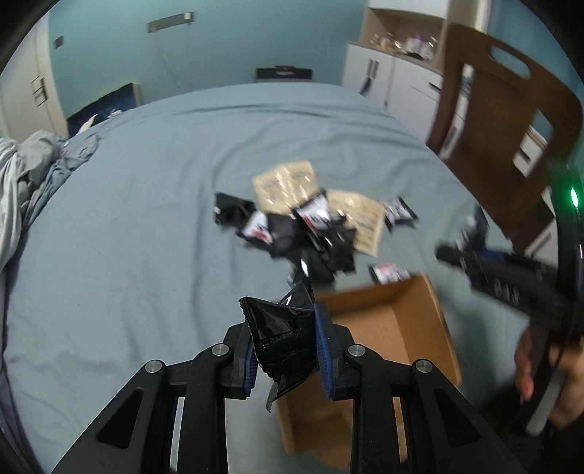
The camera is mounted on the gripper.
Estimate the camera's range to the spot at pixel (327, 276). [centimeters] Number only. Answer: 25.7
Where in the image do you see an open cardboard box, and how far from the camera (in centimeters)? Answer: (419, 321), 21.3 cm
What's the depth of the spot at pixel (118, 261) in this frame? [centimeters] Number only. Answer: 26.0
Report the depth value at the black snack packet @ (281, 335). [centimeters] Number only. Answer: 10.5
